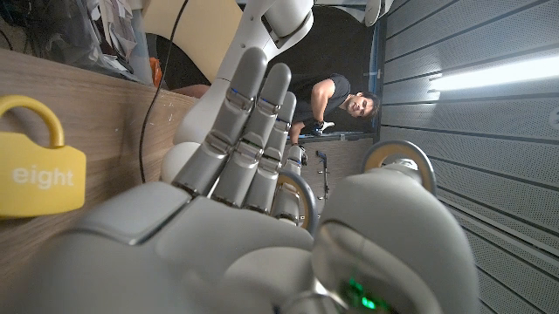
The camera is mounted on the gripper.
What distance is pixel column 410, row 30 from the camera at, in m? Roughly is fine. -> 1.64 meters
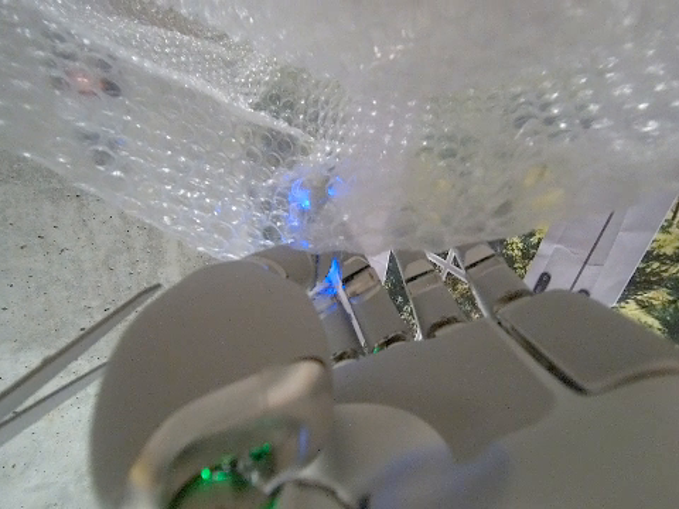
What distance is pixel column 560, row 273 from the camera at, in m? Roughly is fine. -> 0.41 meters
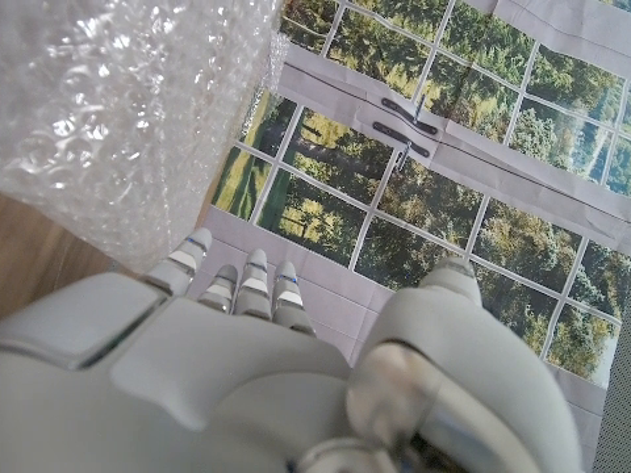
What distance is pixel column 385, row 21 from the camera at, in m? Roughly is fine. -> 0.60 meters
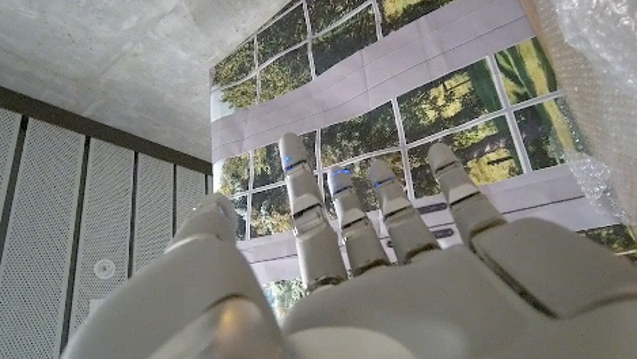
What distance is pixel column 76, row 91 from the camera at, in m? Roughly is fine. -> 1.27 meters
